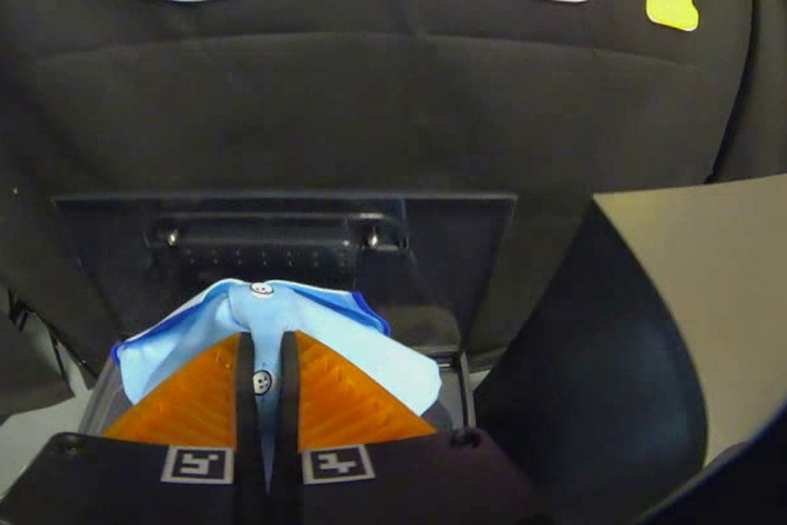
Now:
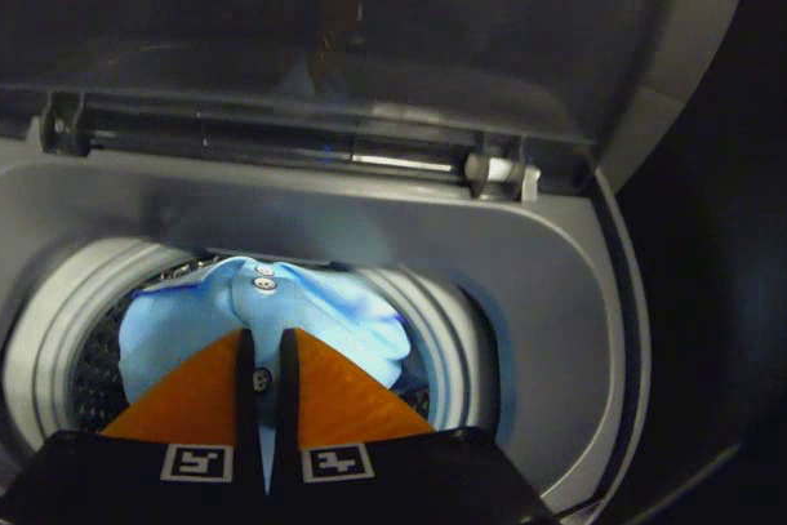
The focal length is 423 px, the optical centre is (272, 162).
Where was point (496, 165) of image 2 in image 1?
hidden
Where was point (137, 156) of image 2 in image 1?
hidden
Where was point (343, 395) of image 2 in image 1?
on the gripper
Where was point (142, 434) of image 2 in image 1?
on the gripper
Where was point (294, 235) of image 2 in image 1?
hidden
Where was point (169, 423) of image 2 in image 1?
on the gripper
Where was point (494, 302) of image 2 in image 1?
hidden
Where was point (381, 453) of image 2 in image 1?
on the gripper
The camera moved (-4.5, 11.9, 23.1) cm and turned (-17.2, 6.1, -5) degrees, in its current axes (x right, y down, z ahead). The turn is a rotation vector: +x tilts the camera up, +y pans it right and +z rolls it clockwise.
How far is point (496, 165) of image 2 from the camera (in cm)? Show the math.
Match in image 1: hidden, so can't triangulate
Depth: about 18.6 cm
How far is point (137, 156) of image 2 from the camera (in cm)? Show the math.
Match in image 1: hidden, so can't triangulate
Depth: about 19.9 cm
